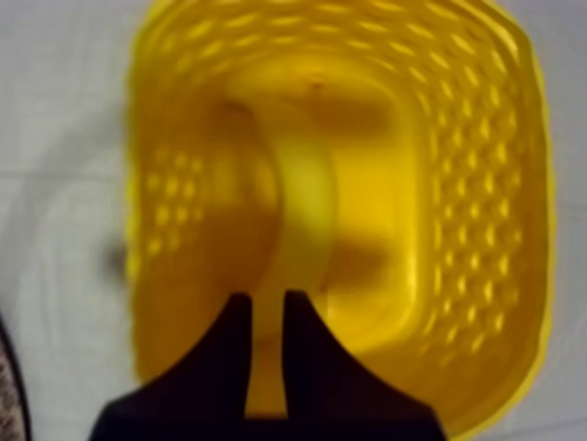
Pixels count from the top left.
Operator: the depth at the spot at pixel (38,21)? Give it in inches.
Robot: about 9.8 in
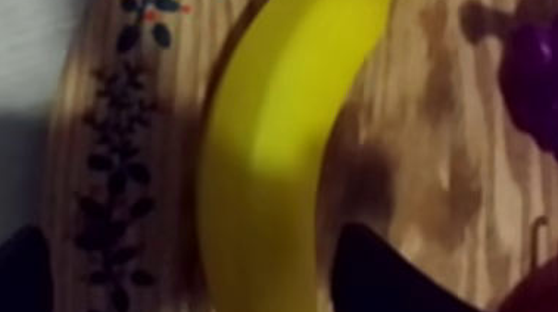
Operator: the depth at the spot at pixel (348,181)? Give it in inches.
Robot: about 7.5 in
